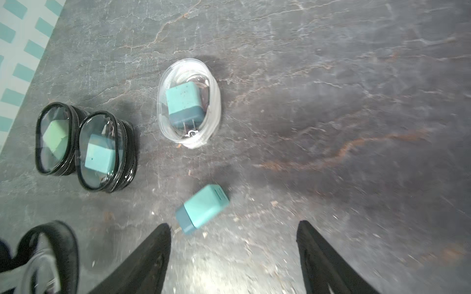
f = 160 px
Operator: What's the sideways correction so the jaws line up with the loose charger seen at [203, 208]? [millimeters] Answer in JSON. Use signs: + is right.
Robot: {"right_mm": -28}
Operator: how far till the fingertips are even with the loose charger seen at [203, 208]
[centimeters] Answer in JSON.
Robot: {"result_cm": 5.6}
